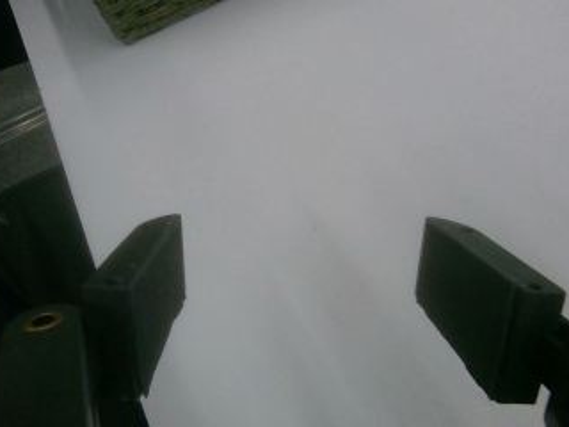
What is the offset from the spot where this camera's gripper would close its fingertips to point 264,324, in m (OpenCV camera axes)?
(-0.014, 0.048, 0.078)

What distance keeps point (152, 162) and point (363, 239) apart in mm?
142

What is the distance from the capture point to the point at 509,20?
11.19 inches

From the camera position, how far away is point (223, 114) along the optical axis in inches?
10.37

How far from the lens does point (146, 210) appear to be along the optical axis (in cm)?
23.0

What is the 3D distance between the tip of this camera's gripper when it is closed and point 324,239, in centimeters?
10.0

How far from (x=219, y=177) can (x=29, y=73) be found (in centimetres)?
150.2

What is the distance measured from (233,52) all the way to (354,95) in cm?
10.3

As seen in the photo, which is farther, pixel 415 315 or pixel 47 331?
pixel 415 315

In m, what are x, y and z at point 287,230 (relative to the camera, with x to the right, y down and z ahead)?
(0.001, 0.009, 0.216)

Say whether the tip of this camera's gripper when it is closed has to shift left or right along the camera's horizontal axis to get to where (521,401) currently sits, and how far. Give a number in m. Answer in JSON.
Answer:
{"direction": "right", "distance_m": 0.041}

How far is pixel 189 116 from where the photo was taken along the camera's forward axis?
0.27 metres

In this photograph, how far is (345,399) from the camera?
0.562 ft

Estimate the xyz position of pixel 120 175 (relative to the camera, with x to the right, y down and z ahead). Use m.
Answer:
(-0.107, -0.025, 0.246)

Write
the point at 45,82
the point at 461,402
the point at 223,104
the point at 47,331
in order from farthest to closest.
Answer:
the point at 45,82 > the point at 223,104 > the point at 461,402 > the point at 47,331

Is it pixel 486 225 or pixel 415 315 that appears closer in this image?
pixel 415 315

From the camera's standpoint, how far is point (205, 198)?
0.756 feet

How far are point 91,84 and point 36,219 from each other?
5.09 inches

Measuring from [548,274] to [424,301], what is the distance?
13.1 cm

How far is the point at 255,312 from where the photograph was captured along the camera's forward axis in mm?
194

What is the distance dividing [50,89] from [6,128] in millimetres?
1199

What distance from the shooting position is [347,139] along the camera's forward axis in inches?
9.58

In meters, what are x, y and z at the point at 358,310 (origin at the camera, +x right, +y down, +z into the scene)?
(0.036, 0.047, 0.190)

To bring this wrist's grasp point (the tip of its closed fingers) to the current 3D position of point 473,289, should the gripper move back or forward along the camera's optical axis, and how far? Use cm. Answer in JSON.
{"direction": "back", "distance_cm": 3.2}

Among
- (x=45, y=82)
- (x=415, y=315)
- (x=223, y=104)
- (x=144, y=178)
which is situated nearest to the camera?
(x=415, y=315)

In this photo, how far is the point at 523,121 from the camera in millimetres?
238
